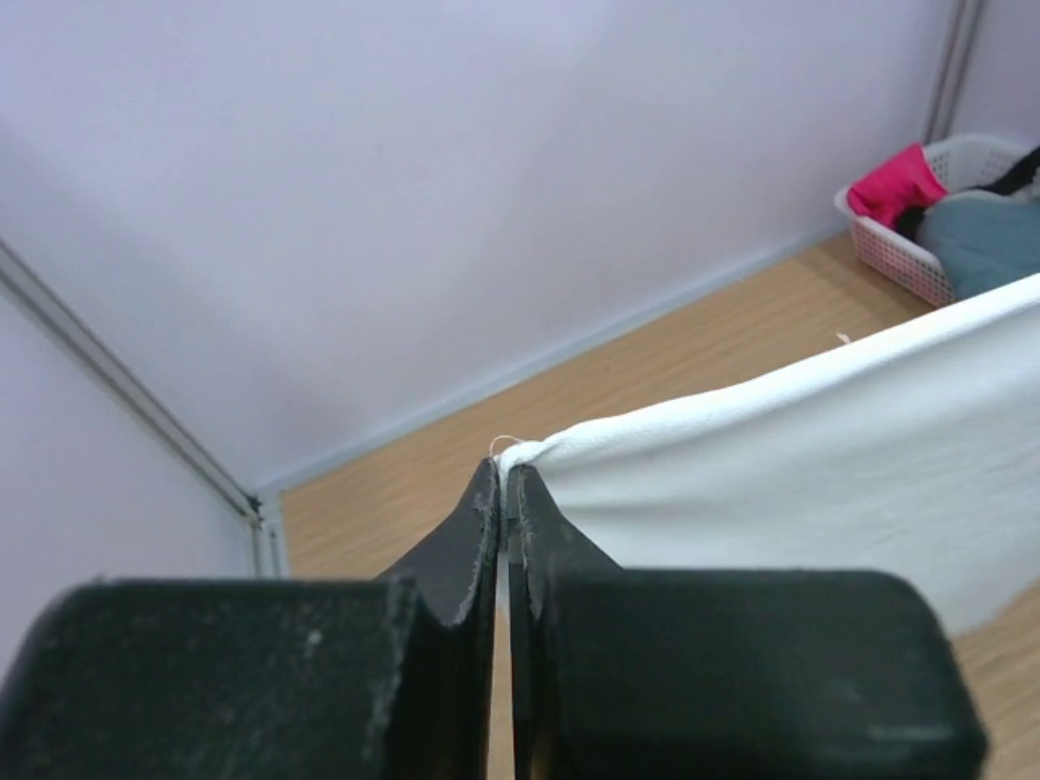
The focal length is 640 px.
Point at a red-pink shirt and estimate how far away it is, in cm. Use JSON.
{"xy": [897, 179], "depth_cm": 87.1}
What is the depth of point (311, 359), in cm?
84.0
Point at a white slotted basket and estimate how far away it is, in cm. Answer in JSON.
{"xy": [927, 260], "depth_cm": 78.4}
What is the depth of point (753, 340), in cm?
90.2
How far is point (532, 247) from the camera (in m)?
0.855
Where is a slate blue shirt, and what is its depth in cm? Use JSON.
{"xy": [992, 236], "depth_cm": 78.1}
